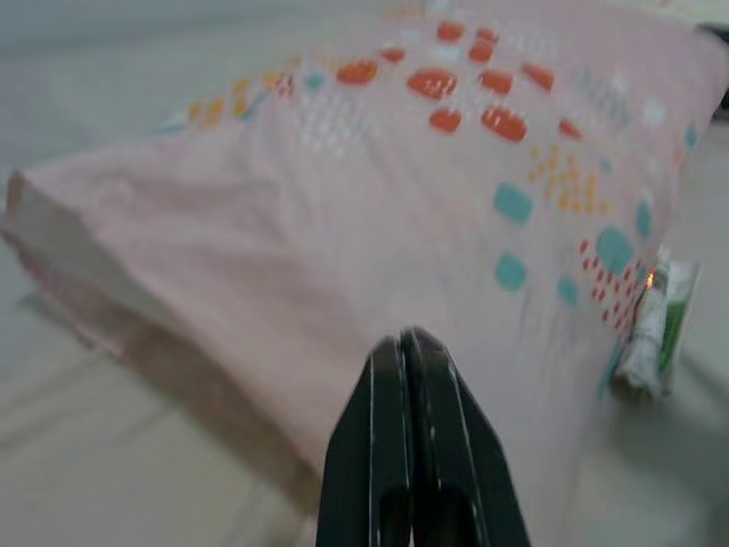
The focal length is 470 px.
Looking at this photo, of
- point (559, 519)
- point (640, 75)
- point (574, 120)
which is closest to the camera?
point (559, 519)

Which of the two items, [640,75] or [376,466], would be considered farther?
[640,75]

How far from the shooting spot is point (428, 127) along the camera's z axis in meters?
0.30

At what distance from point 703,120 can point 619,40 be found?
0.355ft

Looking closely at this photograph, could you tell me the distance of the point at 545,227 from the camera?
272mm

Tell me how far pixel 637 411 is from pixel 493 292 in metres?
0.14

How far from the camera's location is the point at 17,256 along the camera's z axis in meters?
0.32

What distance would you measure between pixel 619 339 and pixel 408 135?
0.17m

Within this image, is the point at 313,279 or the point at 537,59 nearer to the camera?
the point at 313,279

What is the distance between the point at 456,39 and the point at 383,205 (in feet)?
0.68

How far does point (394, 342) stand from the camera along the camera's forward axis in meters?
0.10

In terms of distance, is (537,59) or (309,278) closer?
(309,278)

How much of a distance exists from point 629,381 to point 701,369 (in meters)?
0.06

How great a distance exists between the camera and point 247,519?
0.843 ft

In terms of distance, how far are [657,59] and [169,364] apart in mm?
489

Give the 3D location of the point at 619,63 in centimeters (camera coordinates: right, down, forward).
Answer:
(21.8, -17.9, 40.4)

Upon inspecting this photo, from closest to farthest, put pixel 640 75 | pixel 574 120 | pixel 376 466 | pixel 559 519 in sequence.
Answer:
pixel 376 466 < pixel 559 519 < pixel 574 120 < pixel 640 75

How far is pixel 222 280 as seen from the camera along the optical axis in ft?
0.77

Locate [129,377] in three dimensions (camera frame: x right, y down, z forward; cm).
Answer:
(-16.5, 7.4, 32.4)

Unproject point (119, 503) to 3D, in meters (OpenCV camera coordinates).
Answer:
(-0.143, 0.134, 0.268)

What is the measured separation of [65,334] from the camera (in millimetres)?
350

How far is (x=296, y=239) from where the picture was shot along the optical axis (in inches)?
9.43

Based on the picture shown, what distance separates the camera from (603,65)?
1.299 ft
